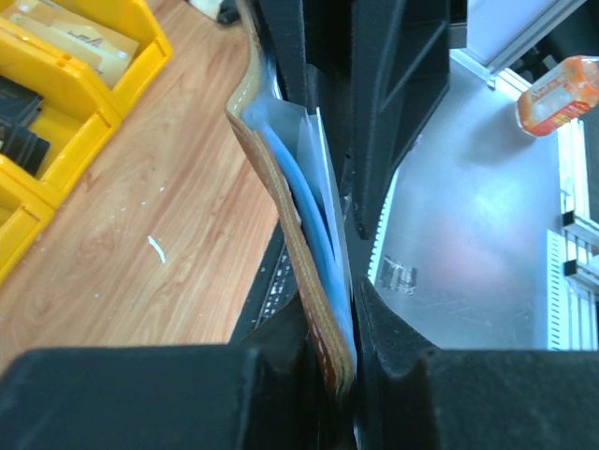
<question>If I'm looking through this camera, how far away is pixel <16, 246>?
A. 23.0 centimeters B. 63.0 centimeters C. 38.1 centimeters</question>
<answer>C.</answer>
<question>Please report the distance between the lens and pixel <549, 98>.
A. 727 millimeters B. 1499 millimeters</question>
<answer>A.</answer>
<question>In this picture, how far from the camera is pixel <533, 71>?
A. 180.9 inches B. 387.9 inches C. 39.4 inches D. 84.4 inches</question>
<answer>D.</answer>
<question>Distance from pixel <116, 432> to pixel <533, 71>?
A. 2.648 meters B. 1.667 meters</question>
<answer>A.</answer>
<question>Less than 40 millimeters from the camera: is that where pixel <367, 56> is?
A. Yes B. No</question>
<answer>B.</answer>
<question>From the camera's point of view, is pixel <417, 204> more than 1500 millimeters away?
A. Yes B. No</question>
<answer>B.</answer>
